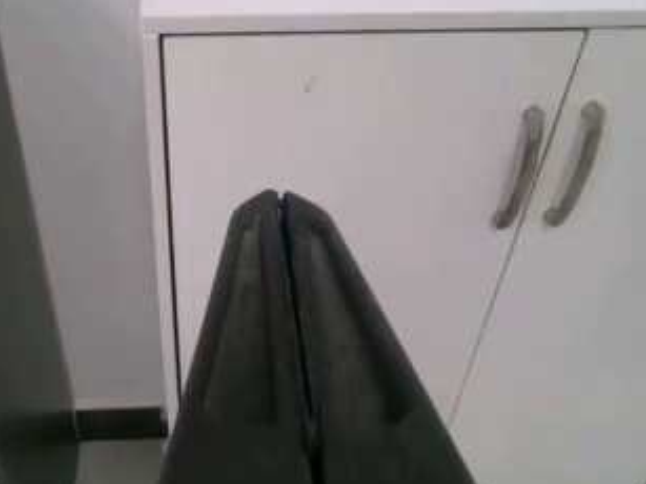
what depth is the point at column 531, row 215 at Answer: Roughly 57.8 centimetres from the viewpoint.
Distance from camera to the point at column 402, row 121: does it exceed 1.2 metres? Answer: no
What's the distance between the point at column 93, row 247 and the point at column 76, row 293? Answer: ~9.0 centimetres
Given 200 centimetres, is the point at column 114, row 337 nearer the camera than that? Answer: yes
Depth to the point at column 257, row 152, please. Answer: Estimated at 48.9 centimetres.
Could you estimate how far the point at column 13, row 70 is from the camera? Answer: I'd say 73.8 centimetres.
